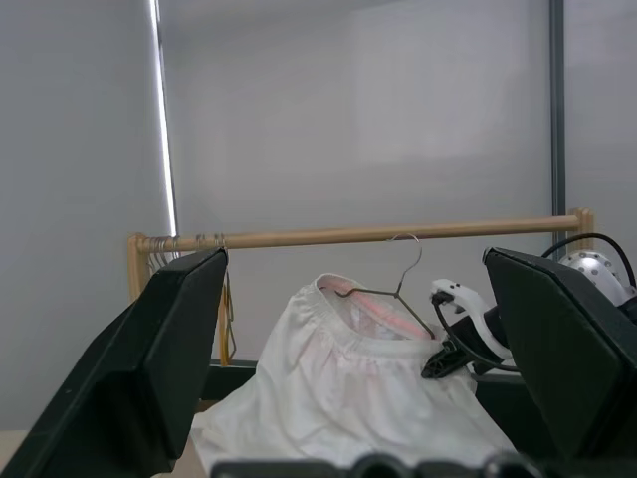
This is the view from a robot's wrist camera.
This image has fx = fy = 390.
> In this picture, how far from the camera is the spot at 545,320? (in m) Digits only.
0.079
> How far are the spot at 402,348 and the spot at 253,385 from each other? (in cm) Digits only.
20.4
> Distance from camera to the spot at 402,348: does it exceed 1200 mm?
No
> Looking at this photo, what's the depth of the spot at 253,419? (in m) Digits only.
0.500
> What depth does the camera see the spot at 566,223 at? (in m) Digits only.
0.568
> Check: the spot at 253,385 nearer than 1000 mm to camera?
Yes
